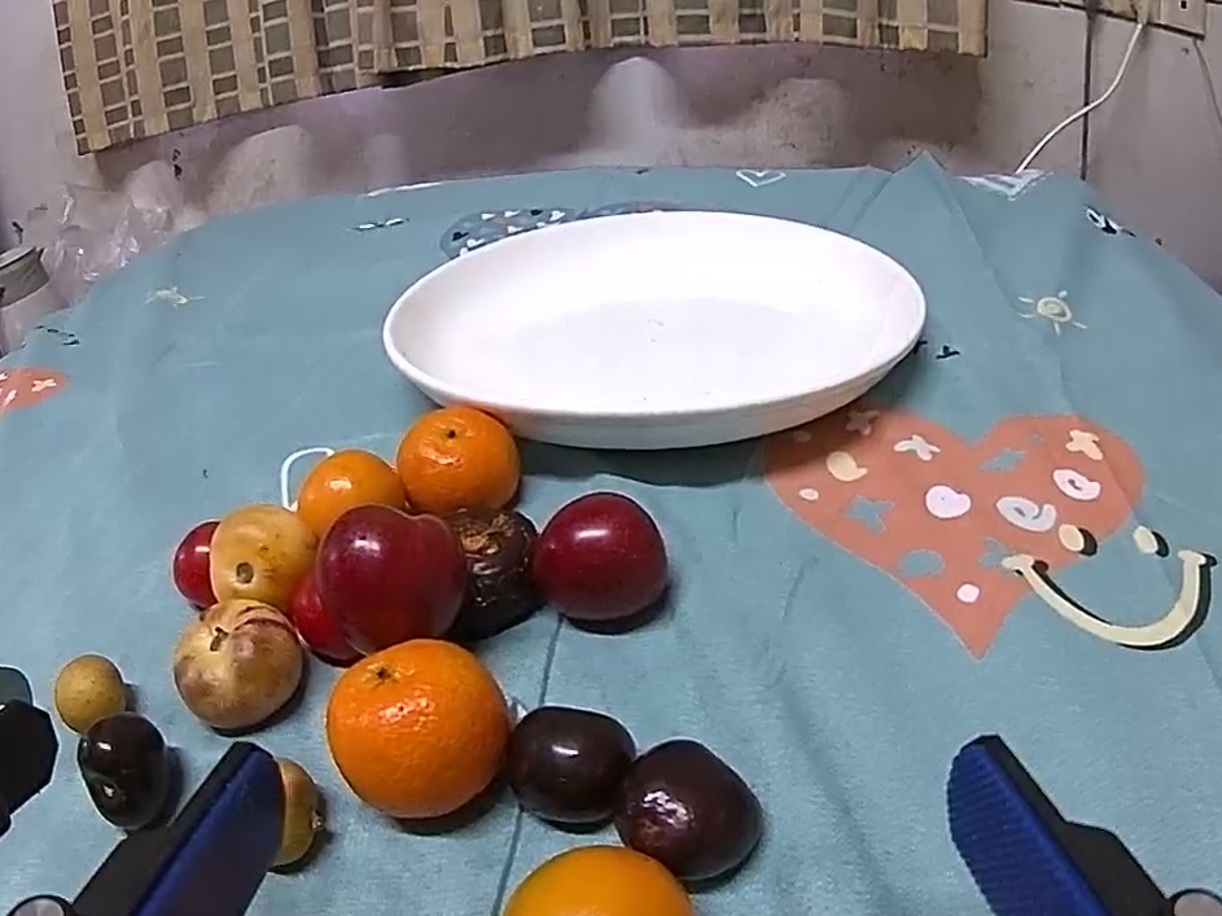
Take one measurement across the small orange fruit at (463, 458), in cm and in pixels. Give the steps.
Actual size ≈ 4.4 cm
Edge pixels: (396, 465), (518, 454)
Size in pixels = √((518 − 396)² + (465 − 454)²) = 122 px
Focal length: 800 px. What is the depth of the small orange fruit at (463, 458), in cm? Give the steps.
Distance from the camera = focal length × actual size ÷ size in pixels = 800 × 4.4 ÷ 122 = 28.9 cm
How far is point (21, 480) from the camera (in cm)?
34.3
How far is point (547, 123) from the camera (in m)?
1.081
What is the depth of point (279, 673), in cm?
21.3
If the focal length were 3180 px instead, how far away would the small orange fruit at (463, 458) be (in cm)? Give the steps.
Distance from the camera = focal length × actual size ÷ size in pixels = 3180 × 4.4 ÷ 122 = 114.7 cm
